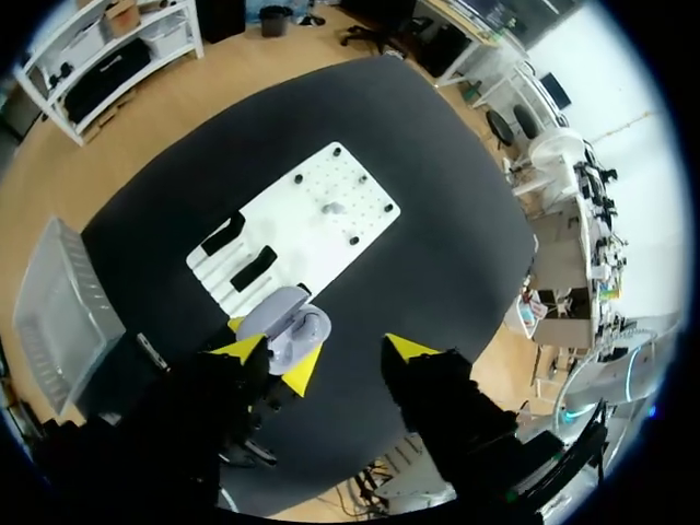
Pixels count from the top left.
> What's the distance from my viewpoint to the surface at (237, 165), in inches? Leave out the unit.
12.3
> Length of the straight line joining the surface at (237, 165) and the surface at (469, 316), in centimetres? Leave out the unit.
49.0
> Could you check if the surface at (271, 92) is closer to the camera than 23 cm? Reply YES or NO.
NO.
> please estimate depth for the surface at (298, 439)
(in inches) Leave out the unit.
11.1
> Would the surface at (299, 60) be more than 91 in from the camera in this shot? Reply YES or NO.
NO.
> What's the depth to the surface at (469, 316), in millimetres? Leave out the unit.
387
